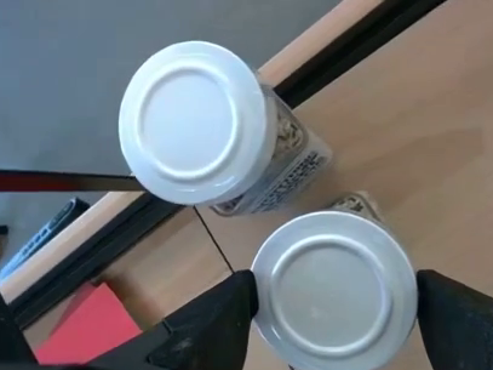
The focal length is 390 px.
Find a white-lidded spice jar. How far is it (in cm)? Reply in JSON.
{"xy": [334, 289], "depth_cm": 10.2}
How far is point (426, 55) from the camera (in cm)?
18.3
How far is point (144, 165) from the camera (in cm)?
10.1
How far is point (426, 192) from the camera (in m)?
0.188
